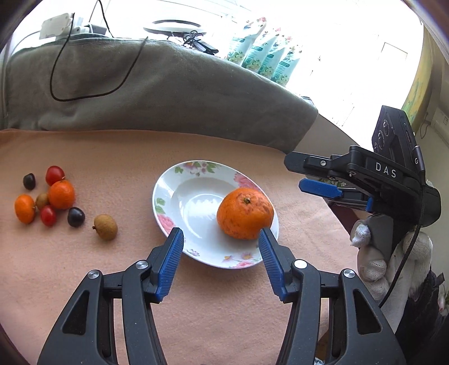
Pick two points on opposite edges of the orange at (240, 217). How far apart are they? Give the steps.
Physical size ≈ 7.0 cm
Edge pixels: (224, 232), (265, 196)
Size in pixels = sqrt((265 - 224)^2 + (232 - 196)^2) = 55 px
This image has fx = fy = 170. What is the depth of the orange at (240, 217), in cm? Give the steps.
Depth = focal length * physical size / size in pixels = 170 * 7.0 / 55 = 21.6 cm
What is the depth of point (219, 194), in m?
0.28
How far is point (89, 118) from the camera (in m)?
0.23
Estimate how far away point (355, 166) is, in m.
0.10
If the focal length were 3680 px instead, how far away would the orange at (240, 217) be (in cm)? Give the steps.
Depth = focal length * physical size / size in pixels = 3680 * 7.0 / 55 = 468.4 cm
